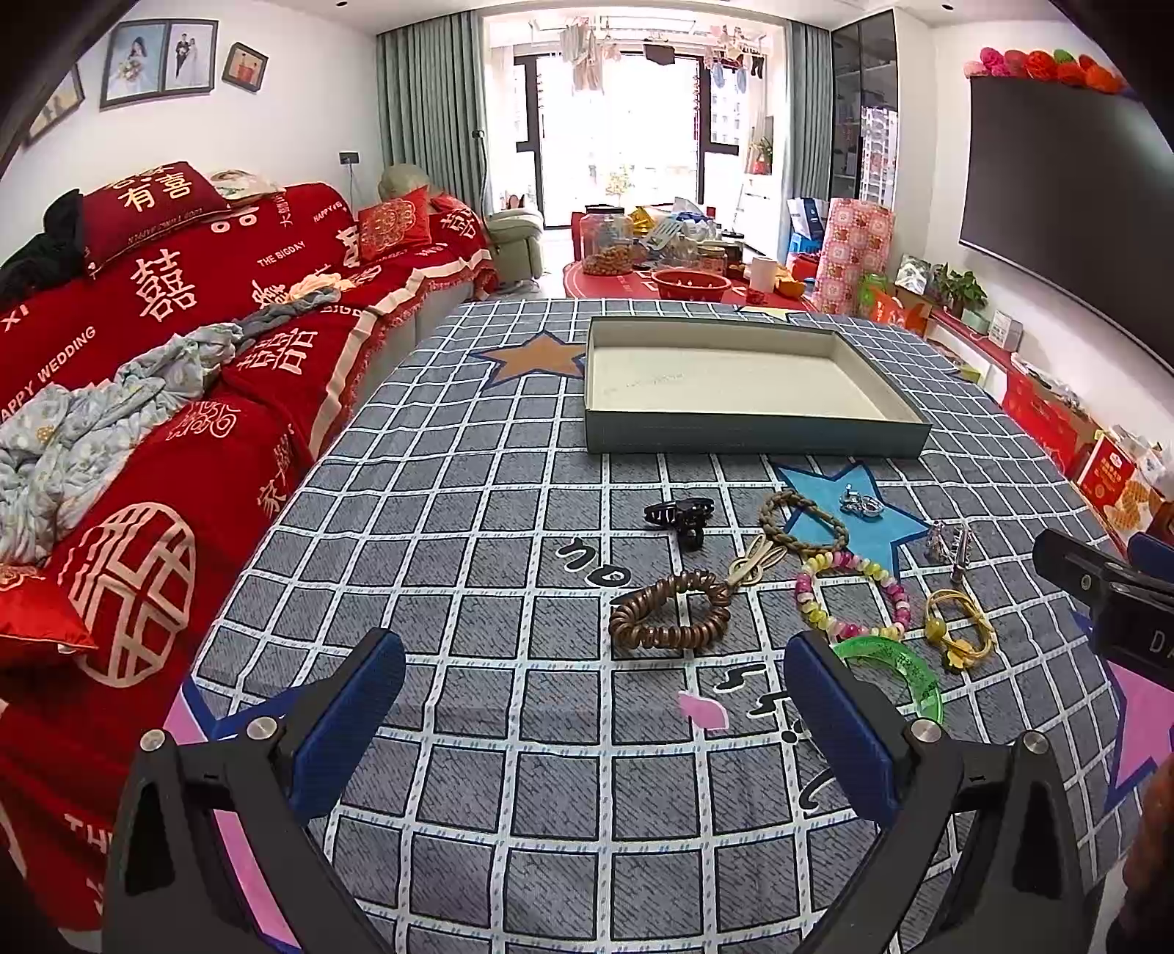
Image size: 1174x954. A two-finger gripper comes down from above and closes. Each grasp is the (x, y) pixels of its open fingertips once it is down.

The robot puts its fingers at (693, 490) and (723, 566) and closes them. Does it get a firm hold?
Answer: No

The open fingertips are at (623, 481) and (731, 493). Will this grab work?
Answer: No

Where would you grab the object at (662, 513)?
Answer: [[685, 487], [691, 569]]

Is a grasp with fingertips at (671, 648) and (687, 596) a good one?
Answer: No

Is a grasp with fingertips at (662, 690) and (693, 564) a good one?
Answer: Yes

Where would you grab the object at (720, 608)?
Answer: [[663, 572], [677, 674]]

